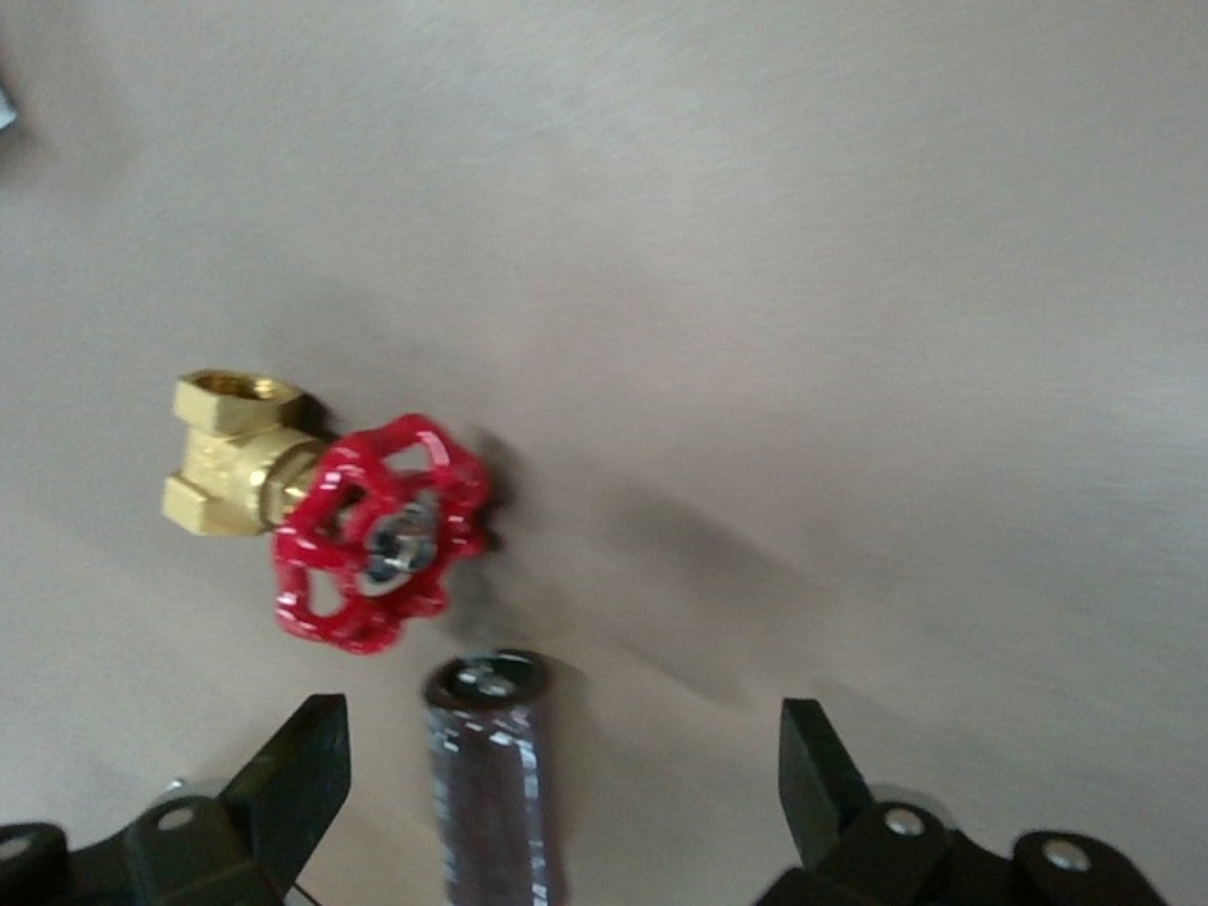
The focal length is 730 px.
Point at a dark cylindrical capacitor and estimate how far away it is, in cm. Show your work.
Location: (495, 774)
Endpoints: (434, 783), (549, 776)
Size in the image = sqrt((549 - 434)^2 + (783 - 776)^2) = 115 px
Physical size ≈ 2.6 cm
Distance from the camera = focal length * physical size / size in the image = 730 * 2.6 / 115 = 16.5 cm
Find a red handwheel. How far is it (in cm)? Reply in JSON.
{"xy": [378, 533], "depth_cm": 13.9}
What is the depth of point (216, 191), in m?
0.173
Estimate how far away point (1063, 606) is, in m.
0.149
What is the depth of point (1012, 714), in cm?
15.6
